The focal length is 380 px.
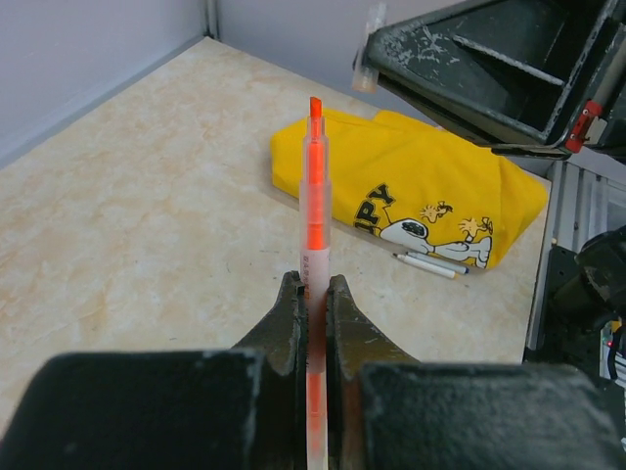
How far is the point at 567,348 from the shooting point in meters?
0.452

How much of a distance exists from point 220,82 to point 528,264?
0.582 m

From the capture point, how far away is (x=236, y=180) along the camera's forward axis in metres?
0.548

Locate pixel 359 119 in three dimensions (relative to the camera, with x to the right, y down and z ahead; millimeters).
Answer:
(67, -186, 615)

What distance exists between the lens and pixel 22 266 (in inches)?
16.93

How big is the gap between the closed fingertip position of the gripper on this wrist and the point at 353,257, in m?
0.353

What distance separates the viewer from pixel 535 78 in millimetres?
148

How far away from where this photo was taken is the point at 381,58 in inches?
5.61

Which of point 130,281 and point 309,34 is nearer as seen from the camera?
point 130,281

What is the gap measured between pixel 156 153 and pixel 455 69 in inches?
19.98

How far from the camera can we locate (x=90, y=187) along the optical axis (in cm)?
50.7

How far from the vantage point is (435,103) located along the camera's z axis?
0.524 ft

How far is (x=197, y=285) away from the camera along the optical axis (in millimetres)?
446

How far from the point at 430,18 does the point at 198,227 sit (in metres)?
0.409

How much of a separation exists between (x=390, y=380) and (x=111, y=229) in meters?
0.515

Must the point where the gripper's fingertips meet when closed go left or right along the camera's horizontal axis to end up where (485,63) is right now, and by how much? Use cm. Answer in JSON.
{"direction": "right", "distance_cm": 6.6}

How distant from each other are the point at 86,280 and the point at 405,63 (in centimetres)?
42.9

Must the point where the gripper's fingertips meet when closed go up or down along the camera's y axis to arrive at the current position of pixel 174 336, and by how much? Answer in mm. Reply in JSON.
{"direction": "down", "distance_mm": 89}

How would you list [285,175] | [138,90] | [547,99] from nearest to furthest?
[547,99] < [285,175] < [138,90]

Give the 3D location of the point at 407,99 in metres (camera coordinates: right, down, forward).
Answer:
(0.038, -0.057, 0.160)

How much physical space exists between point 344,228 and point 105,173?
34.0cm

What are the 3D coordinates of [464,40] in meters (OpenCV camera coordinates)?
(0.056, -0.075, 0.146)

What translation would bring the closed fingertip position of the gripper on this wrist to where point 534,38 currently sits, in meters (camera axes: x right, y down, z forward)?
(0.087, -0.099, 0.003)

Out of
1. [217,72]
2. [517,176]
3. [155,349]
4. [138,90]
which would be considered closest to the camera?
[155,349]

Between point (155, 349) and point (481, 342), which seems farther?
point (481, 342)

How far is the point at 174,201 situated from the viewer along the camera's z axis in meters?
0.513

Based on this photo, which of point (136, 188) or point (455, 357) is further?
point (136, 188)
